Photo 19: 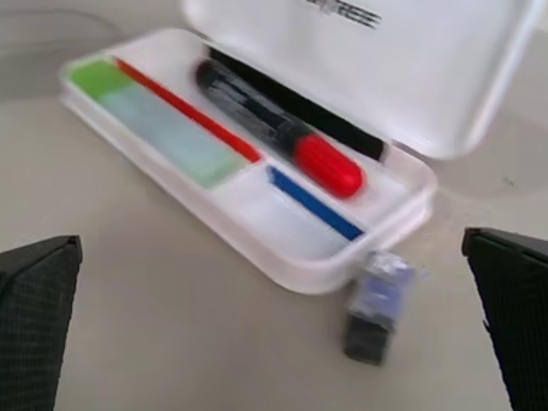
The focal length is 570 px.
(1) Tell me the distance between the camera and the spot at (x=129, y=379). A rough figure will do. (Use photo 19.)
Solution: About 19 centimeters.
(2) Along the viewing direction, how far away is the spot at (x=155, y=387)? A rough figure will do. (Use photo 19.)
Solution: About 18 centimeters.
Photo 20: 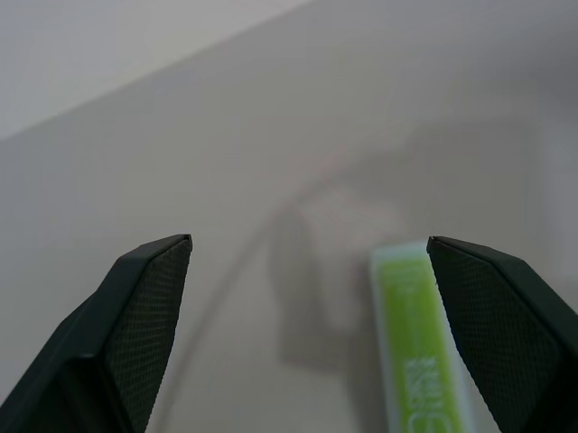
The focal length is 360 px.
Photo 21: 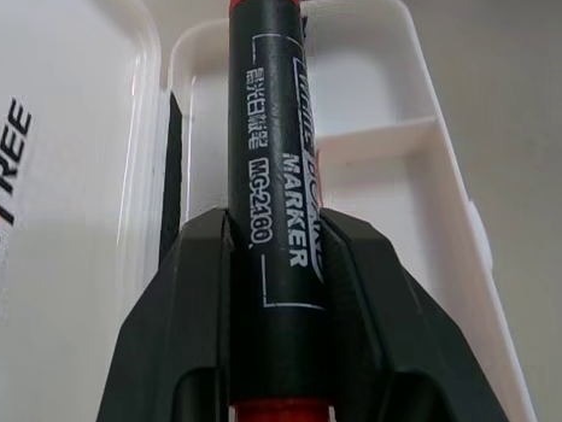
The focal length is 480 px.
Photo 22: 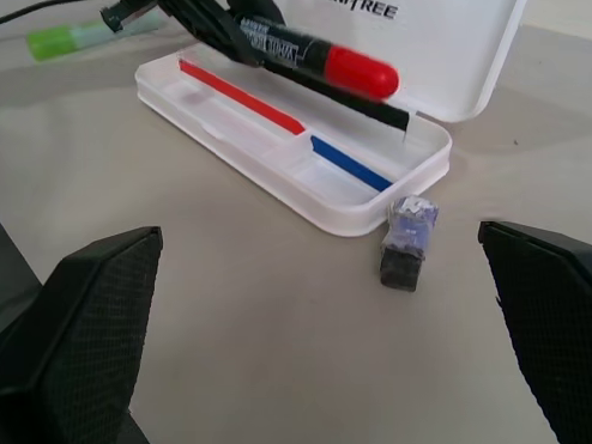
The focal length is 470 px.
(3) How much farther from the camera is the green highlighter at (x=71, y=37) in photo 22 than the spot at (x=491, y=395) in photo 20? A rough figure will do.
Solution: 29 centimeters.
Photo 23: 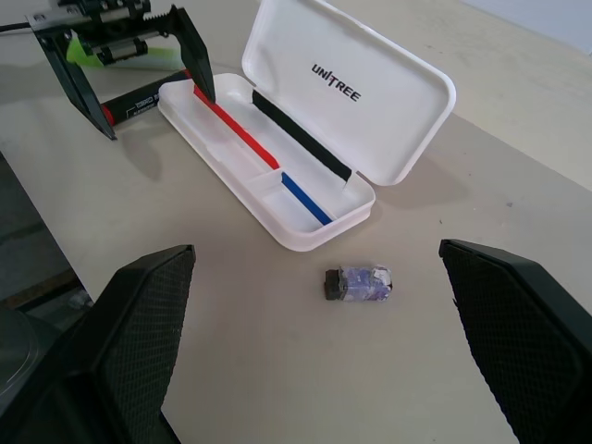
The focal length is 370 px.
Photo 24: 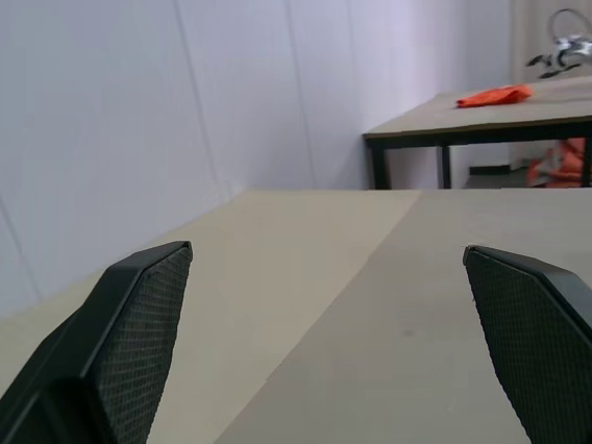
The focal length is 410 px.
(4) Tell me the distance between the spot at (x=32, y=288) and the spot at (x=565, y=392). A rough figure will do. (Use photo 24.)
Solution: About 57 centimeters.
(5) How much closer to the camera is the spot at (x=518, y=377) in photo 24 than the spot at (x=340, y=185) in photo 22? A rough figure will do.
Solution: 15 centimeters.
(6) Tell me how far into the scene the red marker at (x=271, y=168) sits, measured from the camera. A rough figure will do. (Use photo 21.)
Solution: About 9 centimeters.
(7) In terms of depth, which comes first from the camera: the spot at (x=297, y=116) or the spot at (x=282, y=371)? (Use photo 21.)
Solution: The spot at (x=282, y=371).
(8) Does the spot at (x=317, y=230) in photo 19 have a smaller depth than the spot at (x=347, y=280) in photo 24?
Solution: Yes.
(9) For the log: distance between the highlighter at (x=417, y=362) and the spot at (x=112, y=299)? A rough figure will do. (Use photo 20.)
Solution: About 10 centimeters.
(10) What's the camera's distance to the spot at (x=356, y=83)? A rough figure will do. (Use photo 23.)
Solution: About 27 centimeters.
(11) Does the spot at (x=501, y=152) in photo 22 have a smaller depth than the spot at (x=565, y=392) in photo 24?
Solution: No.
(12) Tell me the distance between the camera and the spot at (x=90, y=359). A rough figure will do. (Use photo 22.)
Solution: About 7 centimeters.
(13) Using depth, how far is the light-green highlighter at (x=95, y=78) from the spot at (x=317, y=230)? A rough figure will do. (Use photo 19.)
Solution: About 15 centimeters.
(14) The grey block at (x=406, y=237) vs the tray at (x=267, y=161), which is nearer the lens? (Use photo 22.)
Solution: The grey block.
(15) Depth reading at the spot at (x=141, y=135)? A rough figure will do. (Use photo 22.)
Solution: About 27 centimeters.
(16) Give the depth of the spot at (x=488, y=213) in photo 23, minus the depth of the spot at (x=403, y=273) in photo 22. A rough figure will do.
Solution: 11 centimeters.
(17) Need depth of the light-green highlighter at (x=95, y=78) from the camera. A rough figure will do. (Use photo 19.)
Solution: About 30 centimeters.
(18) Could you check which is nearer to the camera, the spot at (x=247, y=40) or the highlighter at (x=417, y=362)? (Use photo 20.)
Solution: The highlighter at (x=417, y=362).
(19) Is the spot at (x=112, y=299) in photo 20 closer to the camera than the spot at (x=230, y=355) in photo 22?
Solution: Yes.
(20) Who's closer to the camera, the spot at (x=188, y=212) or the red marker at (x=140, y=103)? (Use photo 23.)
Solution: The spot at (x=188, y=212).
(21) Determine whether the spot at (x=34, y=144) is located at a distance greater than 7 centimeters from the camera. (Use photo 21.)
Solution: Yes.
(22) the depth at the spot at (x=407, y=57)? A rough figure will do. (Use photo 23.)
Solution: About 23 centimeters.
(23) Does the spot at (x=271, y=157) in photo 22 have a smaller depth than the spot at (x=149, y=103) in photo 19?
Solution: Yes.
